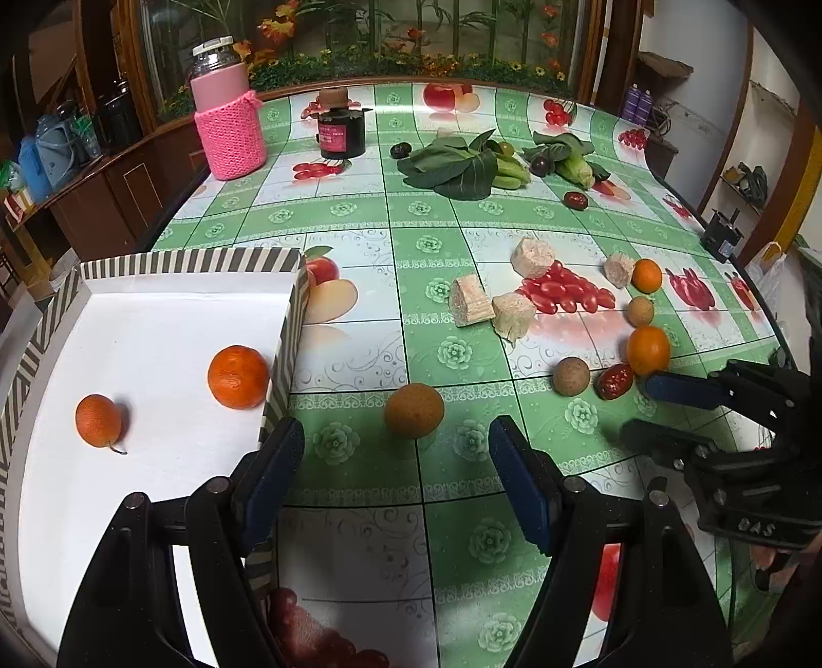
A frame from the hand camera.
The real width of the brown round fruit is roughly 2.8 cm.
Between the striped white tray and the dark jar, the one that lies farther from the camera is the dark jar.
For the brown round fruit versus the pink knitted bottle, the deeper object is the pink knitted bottle.
